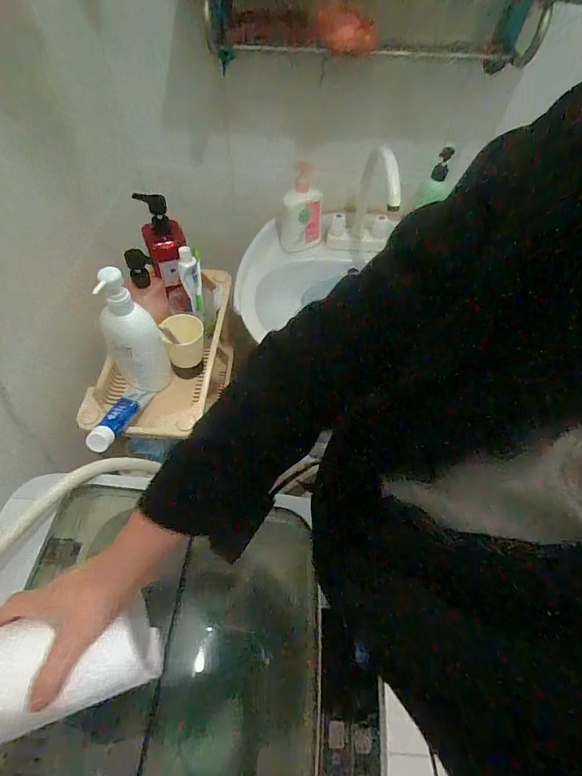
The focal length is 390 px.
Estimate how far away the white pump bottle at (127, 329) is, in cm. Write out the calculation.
Opposite edges: (99, 269), (160, 391)
Real span ≈ 22.2 cm
Span in the image = √((160 − 99)² + (391 − 269)²) = 136 px
Depth = focal length × real span / span in the image = 390 × 22.2 / 136 = 63.7 cm
